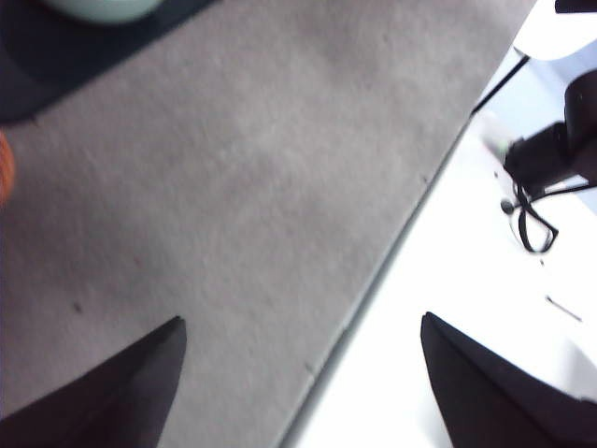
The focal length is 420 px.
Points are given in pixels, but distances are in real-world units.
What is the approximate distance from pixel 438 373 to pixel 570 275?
1.496 ft

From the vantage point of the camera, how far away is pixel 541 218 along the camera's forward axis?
47.5 cm

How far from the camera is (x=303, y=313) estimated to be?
1.052ft

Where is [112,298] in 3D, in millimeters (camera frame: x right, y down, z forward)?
(-116, 47, 267)

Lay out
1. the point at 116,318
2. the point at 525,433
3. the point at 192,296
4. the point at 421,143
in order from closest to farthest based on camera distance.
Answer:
the point at 525,433, the point at 116,318, the point at 192,296, the point at 421,143

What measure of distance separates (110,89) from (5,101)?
6.6cm

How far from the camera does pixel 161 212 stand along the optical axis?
297 millimetres

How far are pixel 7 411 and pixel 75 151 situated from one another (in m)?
0.158

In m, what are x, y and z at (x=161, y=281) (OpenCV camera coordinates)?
(-0.091, 0.038, 0.283)

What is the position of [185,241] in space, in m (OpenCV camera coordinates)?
(-0.079, 0.012, 0.298)

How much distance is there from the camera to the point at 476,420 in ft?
0.293

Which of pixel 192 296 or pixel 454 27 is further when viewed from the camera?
pixel 454 27

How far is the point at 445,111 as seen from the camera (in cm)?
46.9

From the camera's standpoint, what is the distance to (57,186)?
27.3 centimetres

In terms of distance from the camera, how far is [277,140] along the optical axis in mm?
358

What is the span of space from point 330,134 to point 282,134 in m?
0.049

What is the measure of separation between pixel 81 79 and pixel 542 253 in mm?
468

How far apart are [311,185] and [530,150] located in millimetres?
263

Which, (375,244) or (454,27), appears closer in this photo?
(375,244)

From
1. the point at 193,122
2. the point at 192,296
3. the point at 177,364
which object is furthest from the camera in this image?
the point at 193,122

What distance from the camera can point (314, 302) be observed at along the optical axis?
0.327m

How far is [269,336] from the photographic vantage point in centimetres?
30.4
